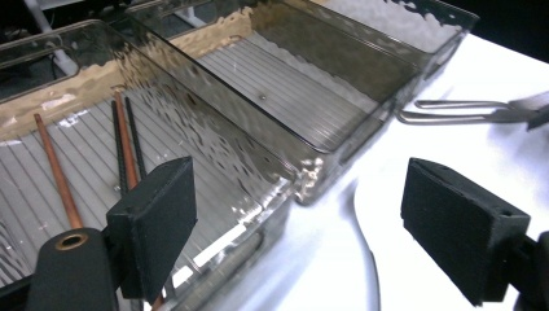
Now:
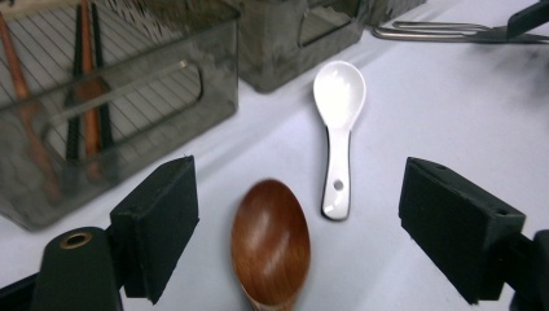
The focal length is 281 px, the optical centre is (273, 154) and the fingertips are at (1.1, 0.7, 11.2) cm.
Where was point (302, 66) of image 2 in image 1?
[340, 174]
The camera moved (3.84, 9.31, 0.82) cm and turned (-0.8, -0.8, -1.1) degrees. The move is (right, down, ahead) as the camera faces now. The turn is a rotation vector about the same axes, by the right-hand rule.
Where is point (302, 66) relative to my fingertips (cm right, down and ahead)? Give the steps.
In image 1: (340, 174)
Lens distortion: small
Corrected for the turn = (340, 174) rotated by (0.8, 0.8, 1.1) degrees = (344, 171)
Shift in y = 171 - 66 = 105 px
Pixels from centre = 171 - 154 = 17 px
Depth = (focal length · move down - pixels from centre · move ahead) / shift = (281 · 9.31 - 17 · 0.82) / 105 = (2616.11 - 13.94) / 105 = 2602.17 / 105 = 24.8 cm
Right of the camera = (x - centre x) · depth / focal length = (302 - 273) · 24.8 / 281 = 2.6 cm
Down from the camera = (y - centre y) · depth / focal length = (66 - 154) · 24.8 / 281 = -7.8 cm
From the fingertips = (right, down, depth) - fingertips = (2.6, -7.8, 24.8) - (1.1, 0.7, 11.2) = (1.5, -8.5, 13.6) cm
If I closed now, would that point be between the fingertips? no
